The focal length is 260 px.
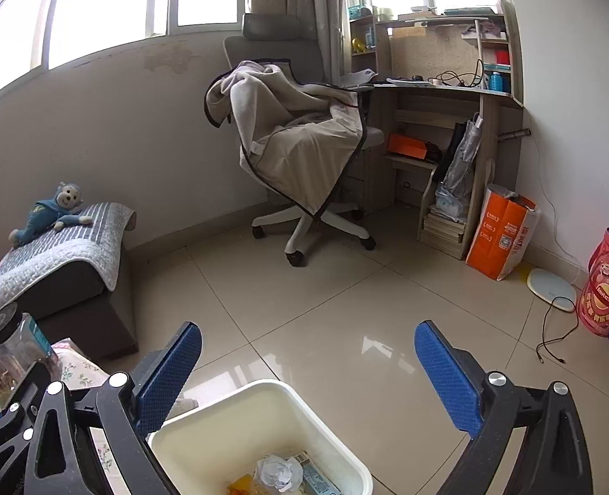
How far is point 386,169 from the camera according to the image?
1.39m

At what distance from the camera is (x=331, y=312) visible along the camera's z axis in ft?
2.62

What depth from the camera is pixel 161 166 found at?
1044 millimetres

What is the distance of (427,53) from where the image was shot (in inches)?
40.62

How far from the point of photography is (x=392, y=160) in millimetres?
1328

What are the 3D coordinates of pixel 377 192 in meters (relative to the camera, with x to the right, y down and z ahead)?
(0.406, -0.306, 1.412)

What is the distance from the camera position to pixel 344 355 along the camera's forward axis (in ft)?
2.15

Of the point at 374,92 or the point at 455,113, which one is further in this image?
the point at 374,92

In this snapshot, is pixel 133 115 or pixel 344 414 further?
pixel 133 115

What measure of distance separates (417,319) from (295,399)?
571 millimetres

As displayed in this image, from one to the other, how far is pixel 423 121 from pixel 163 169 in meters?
1.29

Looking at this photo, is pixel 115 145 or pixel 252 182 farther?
pixel 252 182

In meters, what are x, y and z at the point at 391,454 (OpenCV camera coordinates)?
(0.182, 0.435, 0.405)

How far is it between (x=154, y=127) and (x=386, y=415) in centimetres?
133.5

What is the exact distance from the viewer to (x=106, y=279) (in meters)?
0.53

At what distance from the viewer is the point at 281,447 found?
38.6cm

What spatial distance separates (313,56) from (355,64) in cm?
44.0

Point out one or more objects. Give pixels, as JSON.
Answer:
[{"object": "white bin", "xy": [352, 477]}]
